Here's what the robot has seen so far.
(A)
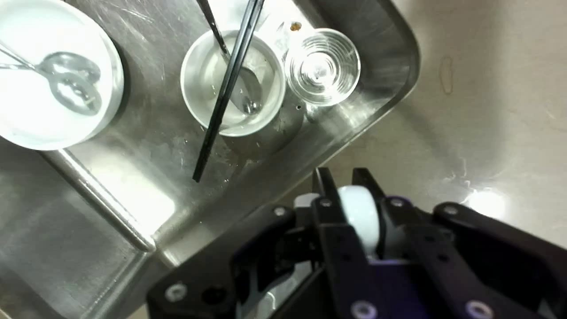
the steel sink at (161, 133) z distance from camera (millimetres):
431
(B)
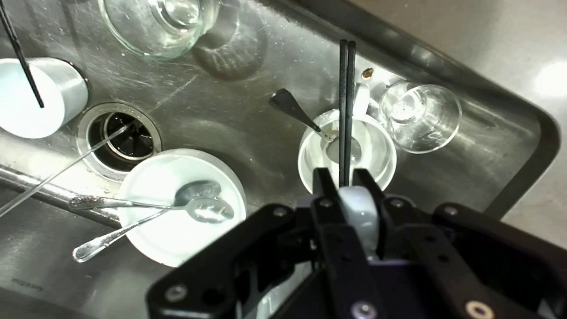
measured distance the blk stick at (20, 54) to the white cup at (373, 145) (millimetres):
395
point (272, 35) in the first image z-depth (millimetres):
396
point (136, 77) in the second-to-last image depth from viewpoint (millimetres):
419
